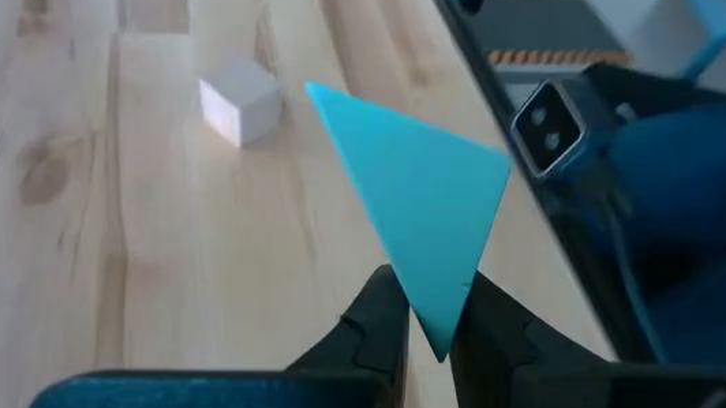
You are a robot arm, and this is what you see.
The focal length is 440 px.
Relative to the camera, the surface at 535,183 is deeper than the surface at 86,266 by seven centimetres.
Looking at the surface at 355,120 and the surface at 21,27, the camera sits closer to the surface at 355,120.
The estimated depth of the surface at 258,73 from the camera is twenty-three centimetres.
